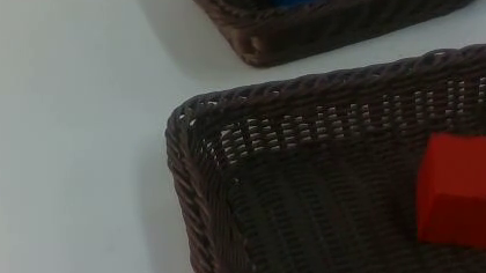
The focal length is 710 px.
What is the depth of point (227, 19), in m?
0.519
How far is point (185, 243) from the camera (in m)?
0.478
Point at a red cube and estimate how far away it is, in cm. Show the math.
Position in the image: (469, 192)
Opposite edges: (465, 246), (473, 137)
Apparent span = √((473 − 465)² + (246 − 137)²) = 109 px
Actual span ≈ 6.8 cm
Depth = focal length × actual span ÷ apparent span = 710 × 6.8 ÷ 109 = 44.3 cm
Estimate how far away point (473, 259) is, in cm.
44.5
